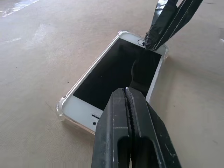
Which object lies further away from the lens, point [16, 84] or point [186, 50]?
=> Point [186, 50]
Point [108, 20] to point [6, 88], how far?
=> 5 inches
Which one is farther, camera-wise: point [92, 49] or point [6, 88]?
=> Point [92, 49]
whether point [48, 76] is farther from the viewer than point [108, 20]
(Y/N)
=> N
From the camera, how far is point [74, 91]?
=> 4 inches
In the actual world, point [74, 91] is how far from point [186, 50]?
=> 5 inches
What distance is there between point [16, 84] and point [92, 49]?
=> 3 inches
